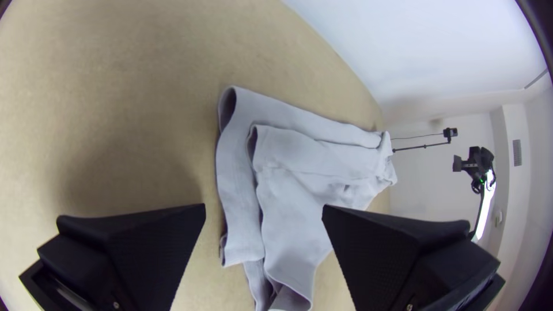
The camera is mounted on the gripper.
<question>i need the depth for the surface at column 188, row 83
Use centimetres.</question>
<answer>12.2</answer>
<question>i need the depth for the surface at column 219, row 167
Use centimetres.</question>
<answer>13.4</answer>
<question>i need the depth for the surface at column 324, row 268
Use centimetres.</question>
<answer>24.2</answer>
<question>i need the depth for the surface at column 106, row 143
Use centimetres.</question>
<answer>8.1</answer>
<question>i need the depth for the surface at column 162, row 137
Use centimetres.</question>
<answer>10.7</answer>
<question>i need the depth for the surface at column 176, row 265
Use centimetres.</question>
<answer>7.1</answer>
